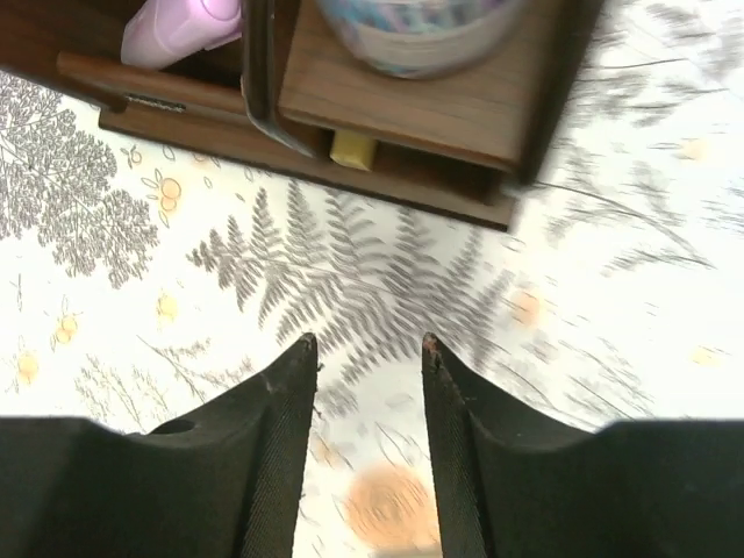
* **the tiny tan block near (352,150) forward separation from the fingertips along the tool axis:** 7.2 cm
* **left or right from the gripper to the wooden organiser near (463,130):** right
* **end effector to the wooden organiser axial:** 2.9 cm
